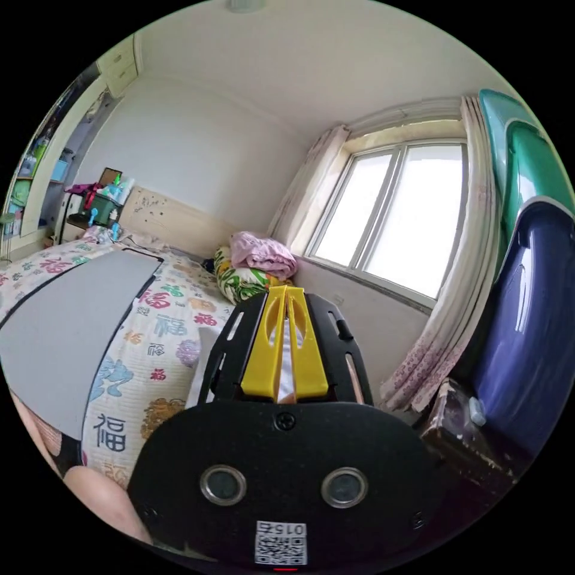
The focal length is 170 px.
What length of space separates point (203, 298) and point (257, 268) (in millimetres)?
807

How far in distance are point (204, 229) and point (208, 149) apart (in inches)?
70.84

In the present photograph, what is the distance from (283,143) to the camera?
3151mm

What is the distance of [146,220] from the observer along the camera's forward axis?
2605 mm

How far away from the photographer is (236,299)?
1950 millimetres

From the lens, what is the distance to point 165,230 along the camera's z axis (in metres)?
2.87

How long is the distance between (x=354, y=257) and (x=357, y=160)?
2.31m

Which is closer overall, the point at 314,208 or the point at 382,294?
the point at 382,294

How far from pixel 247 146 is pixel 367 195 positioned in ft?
9.21

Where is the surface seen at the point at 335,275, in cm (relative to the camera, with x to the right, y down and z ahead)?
(57.9, -23.8, 205.7)

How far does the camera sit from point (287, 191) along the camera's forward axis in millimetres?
3553

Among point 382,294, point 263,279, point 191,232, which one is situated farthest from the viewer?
point 191,232

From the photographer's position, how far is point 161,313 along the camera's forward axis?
3.650 ft

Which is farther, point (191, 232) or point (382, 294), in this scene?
point (191, 232)

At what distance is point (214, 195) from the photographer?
3066 mm

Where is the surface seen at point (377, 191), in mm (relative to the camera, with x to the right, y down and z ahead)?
(1410, -1633, 2210)

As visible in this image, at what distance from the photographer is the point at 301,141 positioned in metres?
3.30

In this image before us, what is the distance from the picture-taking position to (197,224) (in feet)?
10.26

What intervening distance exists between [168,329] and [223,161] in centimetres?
362.6

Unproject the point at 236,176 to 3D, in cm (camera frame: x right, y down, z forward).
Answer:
(-111.1, -254.7, 308.8)

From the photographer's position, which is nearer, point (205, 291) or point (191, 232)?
point (205, 291)

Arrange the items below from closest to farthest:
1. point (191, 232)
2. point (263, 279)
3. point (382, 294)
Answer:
point (382, 294)
point (263, 279)
point (191, 232)

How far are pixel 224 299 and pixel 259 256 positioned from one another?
72.2 cm
